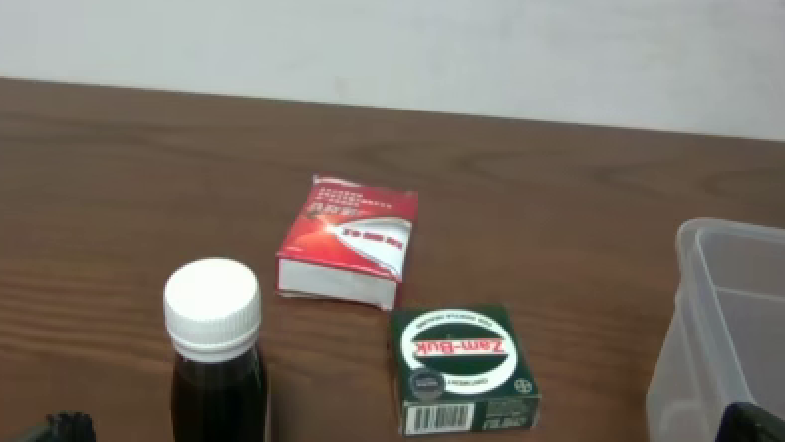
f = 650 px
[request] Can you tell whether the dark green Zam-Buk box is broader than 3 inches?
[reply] no
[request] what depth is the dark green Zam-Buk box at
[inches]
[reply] Looks like 11.6 inches.
